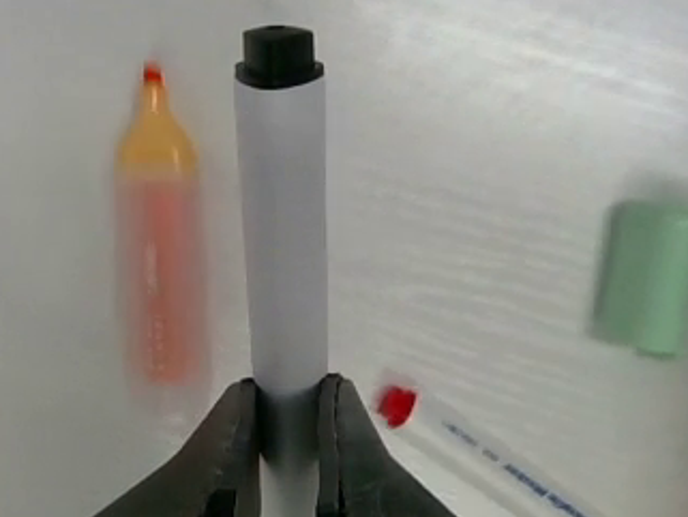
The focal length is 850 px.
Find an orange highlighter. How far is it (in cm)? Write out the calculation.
Pixel: (155, 254)
Edges: (153, 63), (166, 384)
Apparent size = √((166 - 153)² + (384 - 63)²) = 321 px
Real size ≈ 8.6 cm
Depth = focal length · real size / apparent size = 850 · 8.6 / 321 = 22.8 cm
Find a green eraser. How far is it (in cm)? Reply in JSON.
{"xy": [648, 277], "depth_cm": 22.4}
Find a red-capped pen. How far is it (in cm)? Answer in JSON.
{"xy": [494, 460], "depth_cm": 24.8}
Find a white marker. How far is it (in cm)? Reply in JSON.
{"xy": [281, 222], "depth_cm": 12.7}
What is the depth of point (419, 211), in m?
0.234
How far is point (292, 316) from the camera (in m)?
0.135
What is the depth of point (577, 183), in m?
0.234
